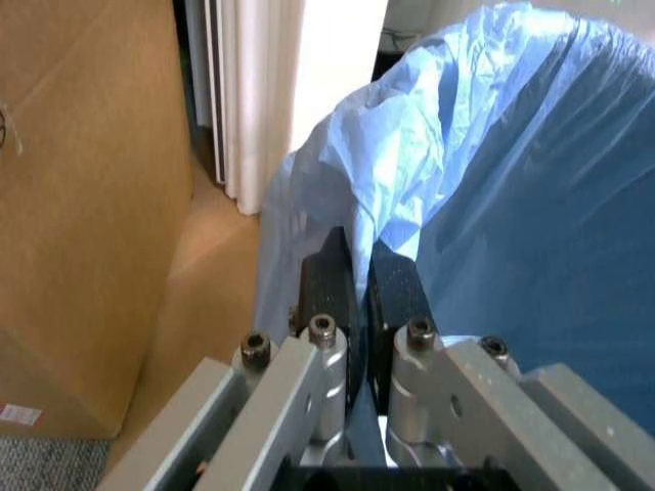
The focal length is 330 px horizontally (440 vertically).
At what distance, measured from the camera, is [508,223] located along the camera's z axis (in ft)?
0.65

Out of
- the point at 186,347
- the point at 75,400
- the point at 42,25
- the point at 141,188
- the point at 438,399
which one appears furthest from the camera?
the point at 186,347

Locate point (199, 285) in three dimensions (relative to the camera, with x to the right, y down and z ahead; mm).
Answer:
(-187, 43, 494)

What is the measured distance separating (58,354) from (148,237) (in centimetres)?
14.7

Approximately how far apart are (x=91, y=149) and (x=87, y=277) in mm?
86

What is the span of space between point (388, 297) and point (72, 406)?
0.36 m

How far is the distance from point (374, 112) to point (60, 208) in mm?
258

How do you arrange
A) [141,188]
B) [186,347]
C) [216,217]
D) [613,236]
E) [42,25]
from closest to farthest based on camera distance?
[613,236] → [42,25] → [141,188] → [186,347] → [216,217]

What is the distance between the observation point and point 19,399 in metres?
0.30

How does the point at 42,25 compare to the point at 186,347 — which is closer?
the point at 42,25

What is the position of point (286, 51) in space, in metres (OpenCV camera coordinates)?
(-0.043, -0.166, 0.373)

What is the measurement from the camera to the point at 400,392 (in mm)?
92

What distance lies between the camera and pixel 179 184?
0.48 metres

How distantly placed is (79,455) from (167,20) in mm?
392

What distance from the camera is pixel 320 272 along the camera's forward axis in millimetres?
110

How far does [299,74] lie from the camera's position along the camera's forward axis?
374mm

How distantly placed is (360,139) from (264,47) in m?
0.32

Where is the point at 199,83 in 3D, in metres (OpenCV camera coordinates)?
(-0.210, -0.206, 0.553)

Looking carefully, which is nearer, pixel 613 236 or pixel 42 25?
pixel 613 236

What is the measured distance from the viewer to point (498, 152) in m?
0.18

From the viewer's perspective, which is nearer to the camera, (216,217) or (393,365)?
(393,365)

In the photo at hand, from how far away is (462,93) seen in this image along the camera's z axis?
0.475ft

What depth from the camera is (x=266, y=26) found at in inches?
14.65
